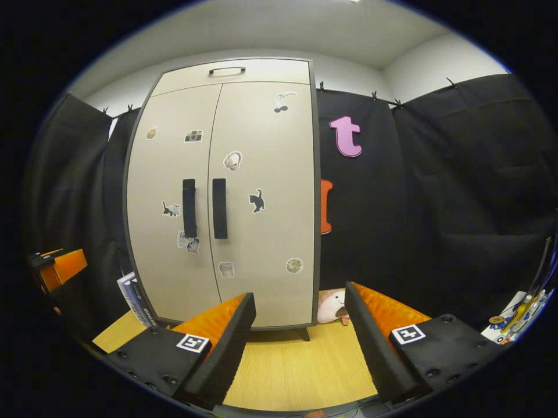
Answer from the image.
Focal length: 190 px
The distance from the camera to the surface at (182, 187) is 421 mm.
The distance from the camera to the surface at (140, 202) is 414 mm.
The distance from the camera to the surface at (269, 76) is 418 mm.
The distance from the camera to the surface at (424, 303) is 693 mm.
